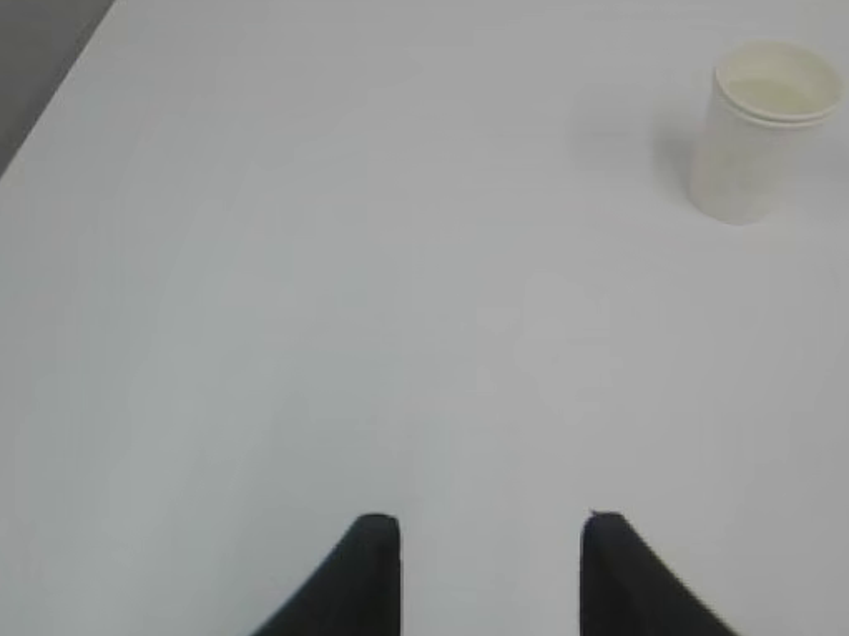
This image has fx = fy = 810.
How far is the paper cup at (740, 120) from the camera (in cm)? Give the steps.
Real size ≈ 5.3 cm
Edges: (710, 102), (793, 153)
Size in the image = sqrt((793 - 710)^2 + (153 - 102)^2) = 97 px
Distance from the camera = focal length * real size / size in the image = 810 * 5.3 / 97 = 44.3 cm
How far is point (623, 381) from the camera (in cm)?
42.2
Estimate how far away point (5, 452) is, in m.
0.376
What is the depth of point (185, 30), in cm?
57.8
